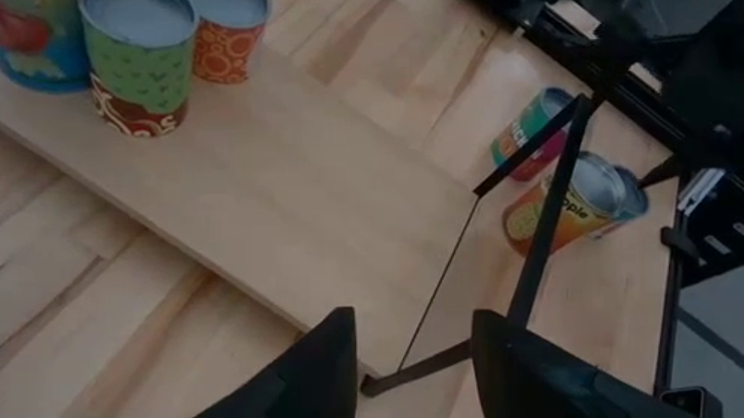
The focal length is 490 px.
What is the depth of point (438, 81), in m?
0.571
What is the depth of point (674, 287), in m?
0.575
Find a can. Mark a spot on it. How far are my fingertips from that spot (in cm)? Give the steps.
Where the fingertips would meet: at (421, 334), depth ≈ 11.0 cm
Can: at (140, 18), depth ≈ 29.0 cm
Ahead = object depth − fingertip depth = 29.0 − 11.0 = 18.0 cm
Right of the fingertips ≈ -15.2 cm
Down from the fingertips ≈ -15.8 cm
Distance = √(ahead² + right² + down²) = √(18.0² + (-15.2)² + (-15.8)²) = 28.4 cm
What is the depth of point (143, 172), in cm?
33.1
